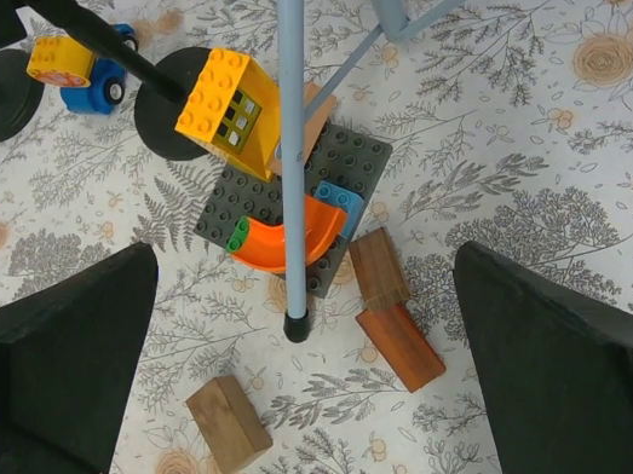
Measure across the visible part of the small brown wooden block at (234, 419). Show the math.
Real size ~ 3.9 cm
Endpoints: (204, 437), (253, 409)
Apparent size = sqrt((253 - 204)**2 + (437 - 409)**2) = 56 px
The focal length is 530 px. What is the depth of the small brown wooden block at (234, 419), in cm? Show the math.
Depth = focal length * real size / apparent size = 530 * 3.9 / 56 = 36.9 cm
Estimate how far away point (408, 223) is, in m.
0.387
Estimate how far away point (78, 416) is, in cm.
10.0
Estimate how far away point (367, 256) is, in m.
0.368
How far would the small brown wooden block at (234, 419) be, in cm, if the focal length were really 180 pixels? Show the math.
Depth = focal length * real size / apparent size = 180 * 3.9 / 56 = 12.5 cm
